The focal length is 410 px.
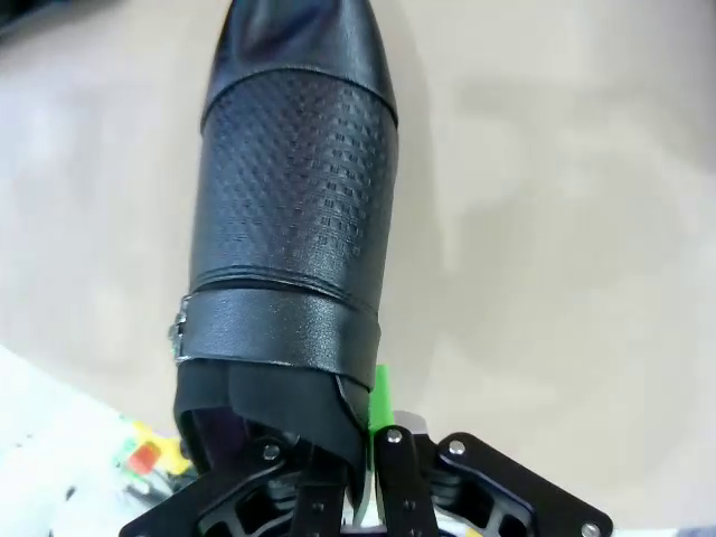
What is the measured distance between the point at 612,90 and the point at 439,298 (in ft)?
0.50

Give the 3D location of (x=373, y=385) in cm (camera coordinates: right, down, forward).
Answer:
(0.4, 3.2, 11.8)

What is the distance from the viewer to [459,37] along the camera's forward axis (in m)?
0.18

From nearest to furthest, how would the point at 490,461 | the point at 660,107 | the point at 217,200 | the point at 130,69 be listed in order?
the point at 490,461
the point at 217,200
the point at 660,107
the point at 130,69

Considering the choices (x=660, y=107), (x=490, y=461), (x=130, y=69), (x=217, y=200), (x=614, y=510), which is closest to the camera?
(x=490, y=461)

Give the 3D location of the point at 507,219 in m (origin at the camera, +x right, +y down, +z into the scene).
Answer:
(0.079, -0.030, 0.205)

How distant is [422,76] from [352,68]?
85mm

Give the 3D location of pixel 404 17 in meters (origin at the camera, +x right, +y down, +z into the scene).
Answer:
(0.024, -0.135, 0.181)

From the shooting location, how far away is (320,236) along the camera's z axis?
112 millimetres

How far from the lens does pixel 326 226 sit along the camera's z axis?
0.11m

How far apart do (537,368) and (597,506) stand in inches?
6.25

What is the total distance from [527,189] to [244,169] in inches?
5.82

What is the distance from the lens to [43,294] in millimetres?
336

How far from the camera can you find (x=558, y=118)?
0.18 metres

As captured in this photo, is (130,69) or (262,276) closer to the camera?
(262,276)

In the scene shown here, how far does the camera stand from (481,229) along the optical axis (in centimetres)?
21.0

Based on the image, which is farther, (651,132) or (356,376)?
(651,132)

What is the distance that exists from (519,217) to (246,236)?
0.492 feet

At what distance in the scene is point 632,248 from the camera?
7.48 inches

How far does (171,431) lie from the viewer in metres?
0.34

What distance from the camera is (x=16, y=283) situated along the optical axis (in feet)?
1.14

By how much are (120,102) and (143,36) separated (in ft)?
0.17

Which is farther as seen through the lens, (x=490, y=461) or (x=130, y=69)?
(x=130, y=69)
